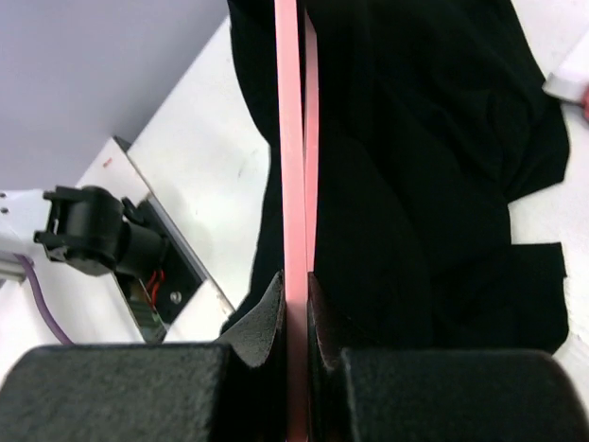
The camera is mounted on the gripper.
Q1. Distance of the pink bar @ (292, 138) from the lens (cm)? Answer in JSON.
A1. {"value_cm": 11.3}

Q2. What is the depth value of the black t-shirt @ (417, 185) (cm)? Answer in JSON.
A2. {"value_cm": 30.1}

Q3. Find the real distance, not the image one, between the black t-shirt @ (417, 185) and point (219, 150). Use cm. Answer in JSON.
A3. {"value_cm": 31.1}

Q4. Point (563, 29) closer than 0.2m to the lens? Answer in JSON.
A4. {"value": false}

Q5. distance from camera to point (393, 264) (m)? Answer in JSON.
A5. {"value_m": 0.265}

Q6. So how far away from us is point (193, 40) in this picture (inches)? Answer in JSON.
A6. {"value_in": 26.1}

